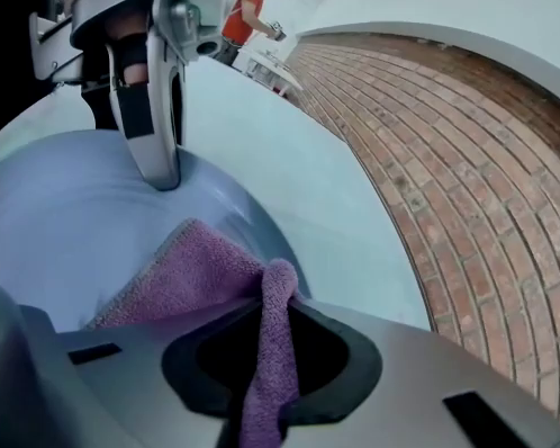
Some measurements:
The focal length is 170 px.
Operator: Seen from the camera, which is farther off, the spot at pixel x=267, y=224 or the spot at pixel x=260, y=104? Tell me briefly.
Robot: It would be the spot at pixel x=260, y=104.
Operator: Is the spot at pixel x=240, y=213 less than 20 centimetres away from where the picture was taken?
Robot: Yep.
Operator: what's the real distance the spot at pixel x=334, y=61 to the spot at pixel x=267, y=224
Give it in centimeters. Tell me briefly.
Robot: They're about 174.1 centimetres apart.
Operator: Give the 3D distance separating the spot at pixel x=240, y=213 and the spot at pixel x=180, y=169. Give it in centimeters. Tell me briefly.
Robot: 6.0 centimetres
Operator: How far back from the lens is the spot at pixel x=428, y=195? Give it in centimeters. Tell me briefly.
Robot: Somewhere near 41.6 centimetres.
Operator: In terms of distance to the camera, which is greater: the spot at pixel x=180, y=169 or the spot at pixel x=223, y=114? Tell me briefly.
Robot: The spot at pixel x=223, y=114 lies farther out.
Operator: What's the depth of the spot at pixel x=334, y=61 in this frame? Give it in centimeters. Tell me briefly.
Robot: 105.9 centimetres or so.
